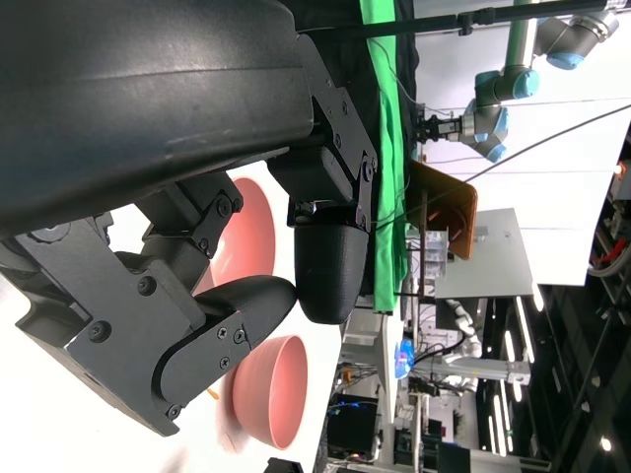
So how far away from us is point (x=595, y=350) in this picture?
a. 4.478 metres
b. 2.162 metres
a
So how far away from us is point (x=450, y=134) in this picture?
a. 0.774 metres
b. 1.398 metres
b
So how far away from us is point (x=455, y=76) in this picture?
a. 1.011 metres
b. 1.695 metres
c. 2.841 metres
b
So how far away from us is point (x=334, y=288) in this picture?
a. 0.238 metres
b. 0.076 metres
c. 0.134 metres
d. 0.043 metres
c
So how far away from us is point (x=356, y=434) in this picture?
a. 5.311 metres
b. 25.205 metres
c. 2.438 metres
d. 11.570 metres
c
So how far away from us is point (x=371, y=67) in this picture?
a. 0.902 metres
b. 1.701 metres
a
